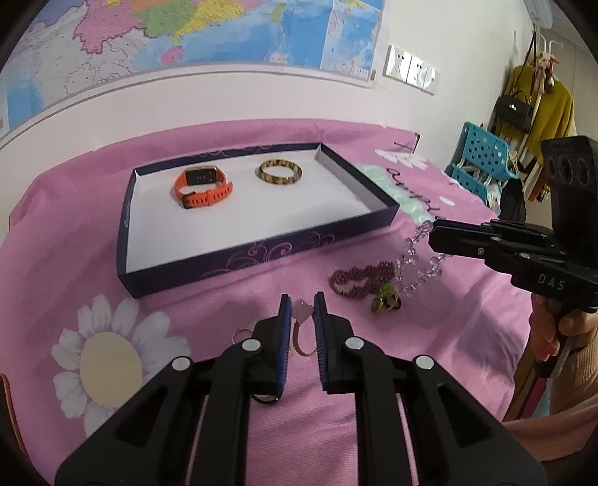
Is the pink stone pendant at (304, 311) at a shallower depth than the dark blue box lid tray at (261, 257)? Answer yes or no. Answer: yes
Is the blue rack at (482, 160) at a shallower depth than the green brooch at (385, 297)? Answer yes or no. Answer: no
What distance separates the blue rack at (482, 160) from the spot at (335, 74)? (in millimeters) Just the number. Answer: 760
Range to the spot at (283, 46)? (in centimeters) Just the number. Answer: 30.0
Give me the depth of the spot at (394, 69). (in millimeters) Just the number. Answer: 416
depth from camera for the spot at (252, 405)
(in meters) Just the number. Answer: 0.117
